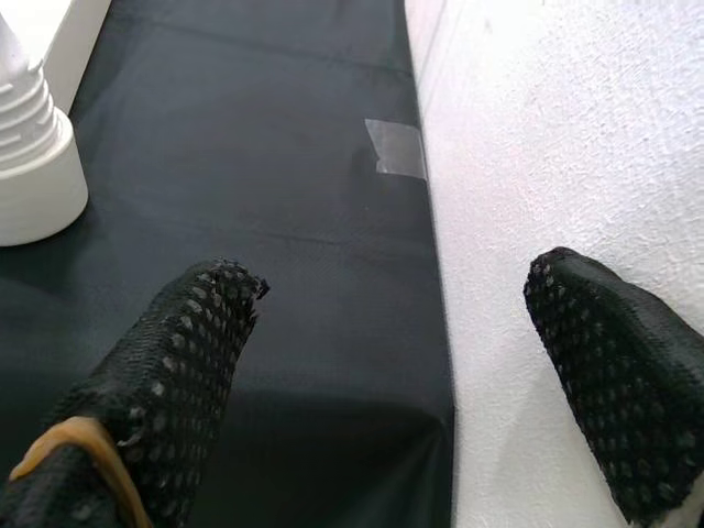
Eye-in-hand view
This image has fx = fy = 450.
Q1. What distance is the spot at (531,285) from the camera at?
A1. 0.098 metres.

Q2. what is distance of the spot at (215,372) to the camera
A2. 0.074 metres.

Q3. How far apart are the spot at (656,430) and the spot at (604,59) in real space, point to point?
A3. 0.108 metres.

